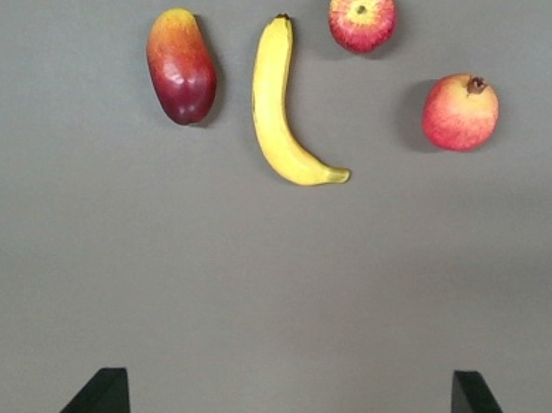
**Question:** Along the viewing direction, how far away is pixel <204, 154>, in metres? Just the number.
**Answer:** 0.638

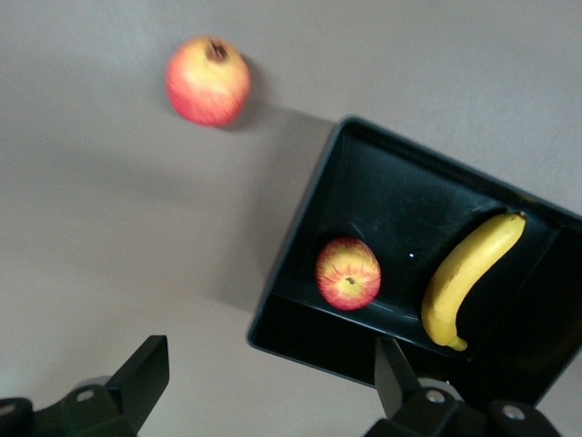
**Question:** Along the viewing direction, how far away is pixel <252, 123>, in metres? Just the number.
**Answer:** 0.383

